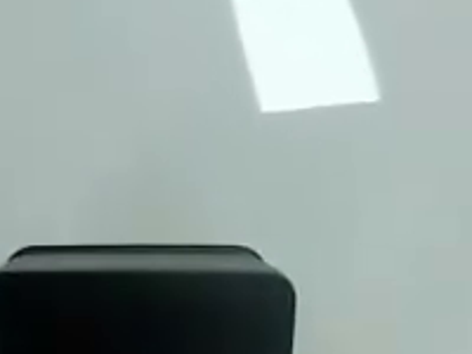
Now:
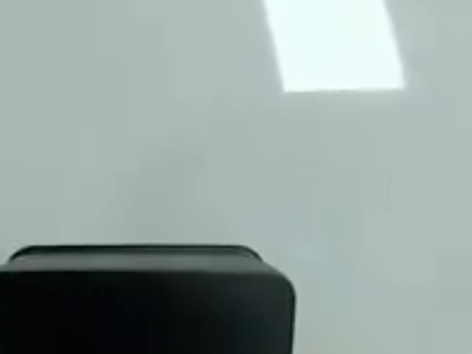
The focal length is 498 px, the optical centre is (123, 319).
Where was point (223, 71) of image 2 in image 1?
[204, 93]
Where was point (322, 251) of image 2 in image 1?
[309, 262]
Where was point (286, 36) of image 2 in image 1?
[263, 55]
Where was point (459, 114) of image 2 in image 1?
[431, 120]
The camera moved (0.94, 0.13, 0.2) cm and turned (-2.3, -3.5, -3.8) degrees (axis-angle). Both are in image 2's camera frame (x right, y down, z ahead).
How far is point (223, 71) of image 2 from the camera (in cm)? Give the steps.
In image 1: (204, 93)
Lens distortion: too large to triangulate
Estimated depth ≈ 15.6 cm
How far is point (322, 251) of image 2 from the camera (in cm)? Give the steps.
In image 1: (309, 262)
Lens distortion: too large to triangulate
Estimated depth ≈ 16.6 cm
